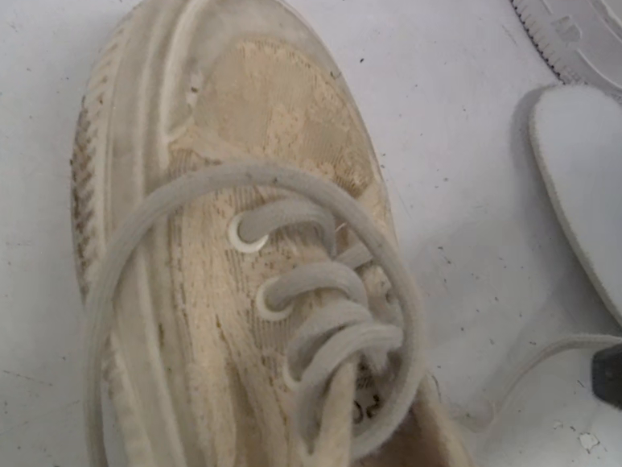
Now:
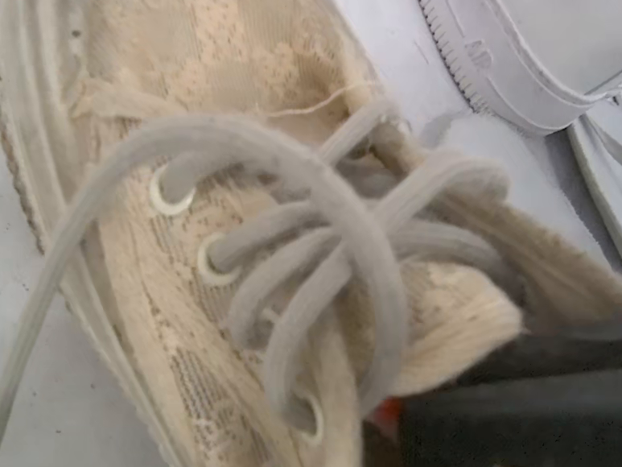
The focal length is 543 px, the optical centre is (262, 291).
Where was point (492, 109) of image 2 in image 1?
[582, 79]
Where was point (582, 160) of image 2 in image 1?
out of view
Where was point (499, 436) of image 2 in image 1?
moved
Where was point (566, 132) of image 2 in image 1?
out of view
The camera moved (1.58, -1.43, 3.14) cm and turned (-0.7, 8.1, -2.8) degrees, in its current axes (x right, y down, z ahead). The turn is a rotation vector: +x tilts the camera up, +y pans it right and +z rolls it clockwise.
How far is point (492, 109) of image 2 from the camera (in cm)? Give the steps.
In image 1: (582, 79)
Lens distortion: small, but non-square pixels can throw off triangulation
Estimated depth ~ 27.5 cm
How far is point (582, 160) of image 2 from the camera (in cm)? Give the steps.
In image 1: out of view, so can't triangulate
Estimated depth ~ 29.2 cm
